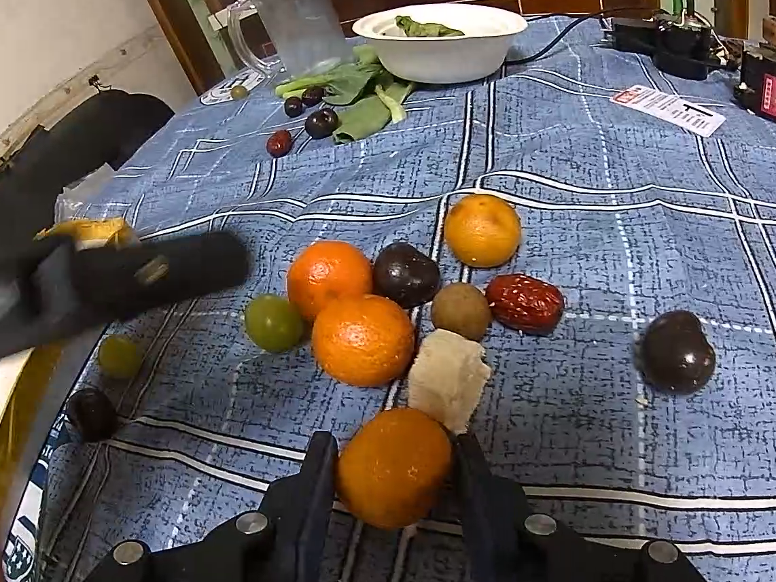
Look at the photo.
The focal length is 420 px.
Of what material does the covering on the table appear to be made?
Woven fabric
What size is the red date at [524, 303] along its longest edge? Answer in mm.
Roughly 29 millimeters at its longest.
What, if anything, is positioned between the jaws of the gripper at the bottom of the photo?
A round orange fruit is positioned between the jaws of the gripper.
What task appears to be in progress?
Picking up or sorting produce
